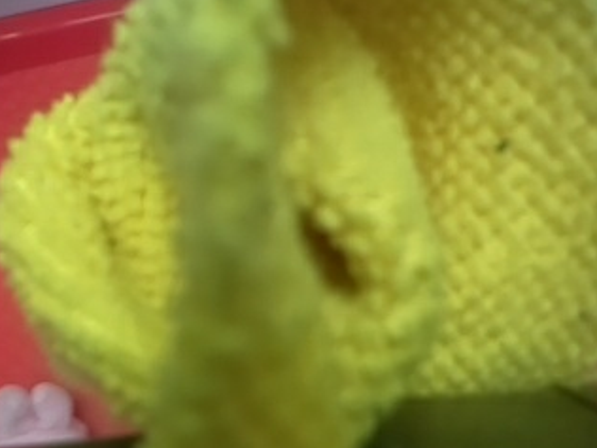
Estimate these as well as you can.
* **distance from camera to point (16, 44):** 26.3 cm
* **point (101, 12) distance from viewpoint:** 27.2 cm
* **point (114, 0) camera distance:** 27.4 cm
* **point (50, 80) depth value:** 27.4 cm
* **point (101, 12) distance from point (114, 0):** 0.8 cm
